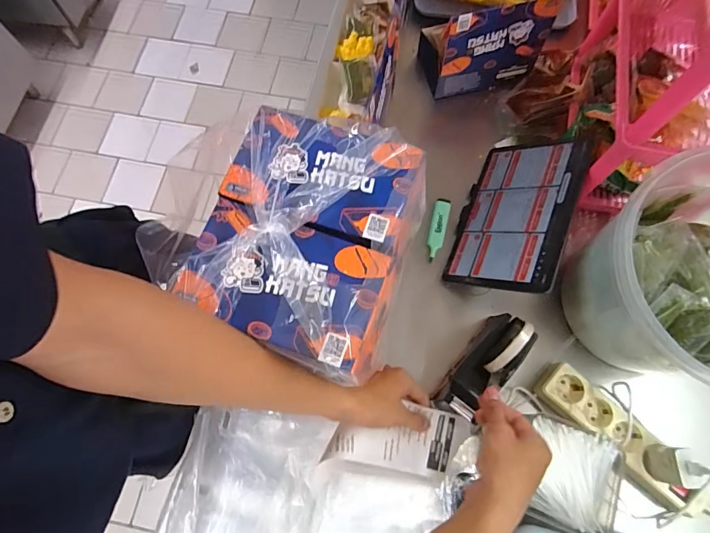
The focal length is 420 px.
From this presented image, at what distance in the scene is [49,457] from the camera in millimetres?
259

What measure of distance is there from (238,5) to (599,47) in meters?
1.938

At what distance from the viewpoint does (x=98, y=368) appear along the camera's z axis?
268 millimetres

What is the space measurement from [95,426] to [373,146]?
1.099 ft

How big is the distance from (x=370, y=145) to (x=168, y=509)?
53.9cm

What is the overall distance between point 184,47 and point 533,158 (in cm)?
194.9

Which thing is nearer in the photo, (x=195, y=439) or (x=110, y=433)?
(x=110, y=433)

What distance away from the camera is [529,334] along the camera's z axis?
0.538 meters

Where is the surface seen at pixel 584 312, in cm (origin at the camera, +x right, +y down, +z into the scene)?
(31.3, 6.3, 57.9)

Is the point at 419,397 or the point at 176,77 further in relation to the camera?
the point at 176,77

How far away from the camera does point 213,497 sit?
0.560 metres

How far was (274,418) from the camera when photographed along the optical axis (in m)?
0.558

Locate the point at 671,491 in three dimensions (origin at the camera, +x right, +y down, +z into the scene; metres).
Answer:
(0.407, 0.289, 0.543)

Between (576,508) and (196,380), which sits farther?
(576,508)

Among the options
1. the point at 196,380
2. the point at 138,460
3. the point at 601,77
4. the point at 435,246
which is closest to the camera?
the point at 196,380

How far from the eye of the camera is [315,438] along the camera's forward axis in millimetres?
573

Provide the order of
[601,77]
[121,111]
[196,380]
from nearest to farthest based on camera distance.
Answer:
[196,380] < [601,77] < [121,111]

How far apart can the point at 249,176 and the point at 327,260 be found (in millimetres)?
113

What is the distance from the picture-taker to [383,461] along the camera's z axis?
487 millimetres

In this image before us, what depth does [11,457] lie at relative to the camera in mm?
231

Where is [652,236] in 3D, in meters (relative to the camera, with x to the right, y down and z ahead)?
(0.380, -0.038, 0.542)

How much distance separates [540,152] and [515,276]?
211 millimetres

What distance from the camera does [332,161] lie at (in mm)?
415
